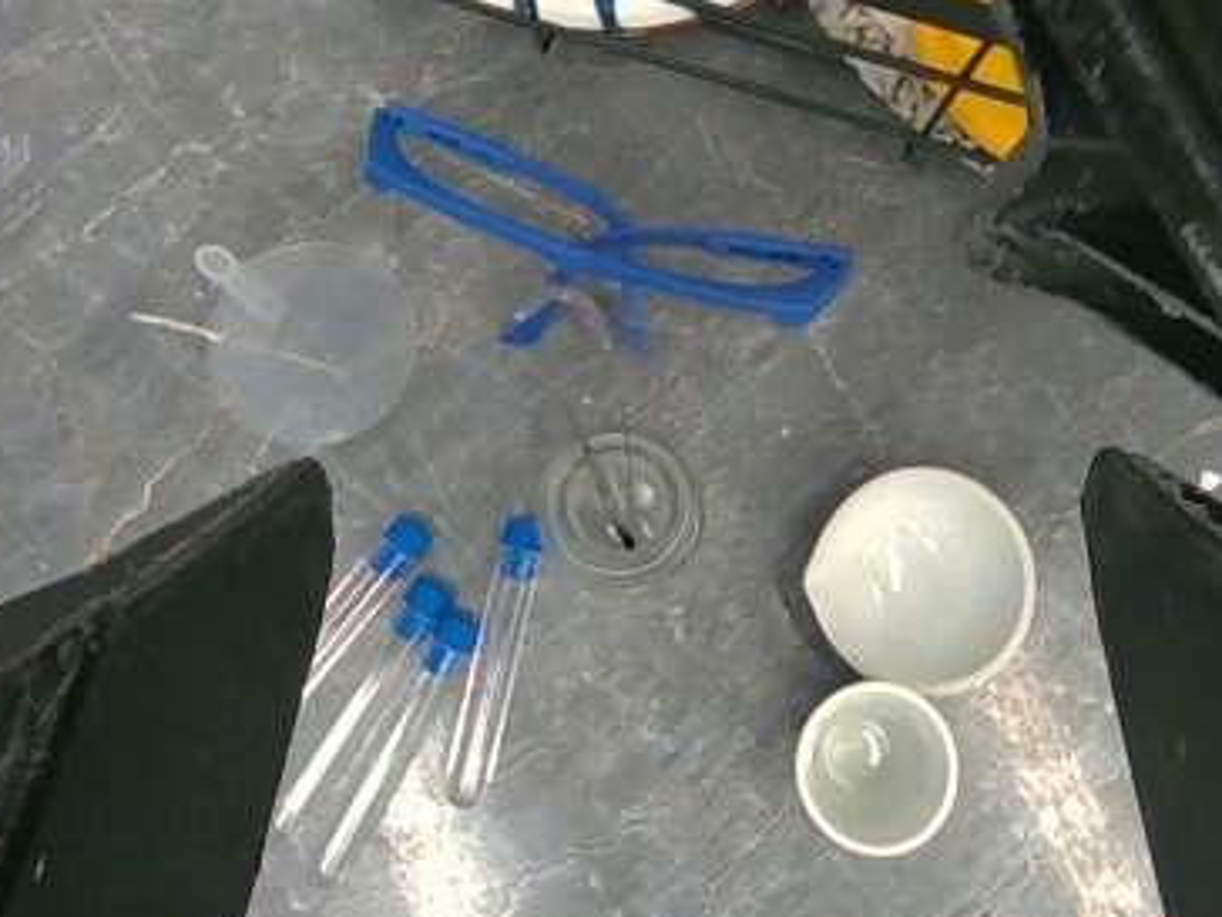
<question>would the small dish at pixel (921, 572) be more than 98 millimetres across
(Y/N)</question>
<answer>N.</answer>
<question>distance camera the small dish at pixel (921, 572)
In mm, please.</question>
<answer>About 389 millimetres.</answer>
